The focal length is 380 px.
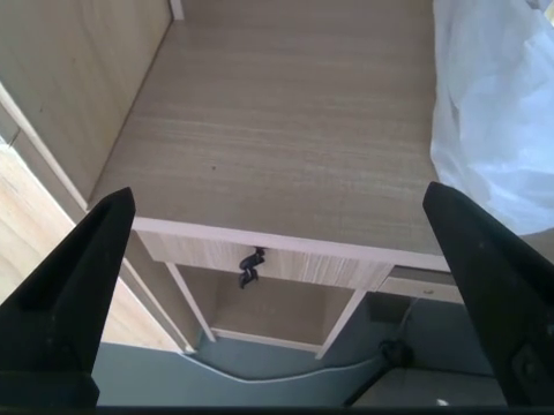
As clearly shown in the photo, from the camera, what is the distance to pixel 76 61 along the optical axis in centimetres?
32.2

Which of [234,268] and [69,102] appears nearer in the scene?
[69,102]

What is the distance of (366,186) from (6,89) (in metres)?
0.325

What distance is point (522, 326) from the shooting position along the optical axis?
8.9 centimetres

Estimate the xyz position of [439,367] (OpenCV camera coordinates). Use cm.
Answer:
(41.0, 40.9, 98.0)

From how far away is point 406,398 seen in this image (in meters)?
0.935

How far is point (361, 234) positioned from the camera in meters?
0.365

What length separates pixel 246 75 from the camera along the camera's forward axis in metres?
0.479

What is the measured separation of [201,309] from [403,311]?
1.925 feet

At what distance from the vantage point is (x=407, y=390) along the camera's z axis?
0.945 metres

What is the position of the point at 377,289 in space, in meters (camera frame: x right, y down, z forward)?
(0.127, 0.106, 0.487)

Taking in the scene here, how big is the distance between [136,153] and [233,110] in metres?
0.125

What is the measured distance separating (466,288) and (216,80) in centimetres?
42.7

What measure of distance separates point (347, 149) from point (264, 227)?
13.5 centimetres

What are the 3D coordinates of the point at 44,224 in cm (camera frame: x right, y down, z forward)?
(-24.5, 1.8, 36.7)

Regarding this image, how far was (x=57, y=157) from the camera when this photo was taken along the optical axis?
1.010 ft

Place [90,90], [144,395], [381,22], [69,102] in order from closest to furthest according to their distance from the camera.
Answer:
[69,102], [90,90], [381,22], [144,395]

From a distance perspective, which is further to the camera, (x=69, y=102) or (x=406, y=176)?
(x=406, y=176)

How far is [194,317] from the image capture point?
2.848ft

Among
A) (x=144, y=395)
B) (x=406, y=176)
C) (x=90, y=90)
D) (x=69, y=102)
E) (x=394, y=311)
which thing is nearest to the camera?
(x=69, y=102)

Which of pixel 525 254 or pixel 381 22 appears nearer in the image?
pixel 525 254

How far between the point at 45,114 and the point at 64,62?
52mm

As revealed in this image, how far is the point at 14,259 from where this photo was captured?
1.513ft
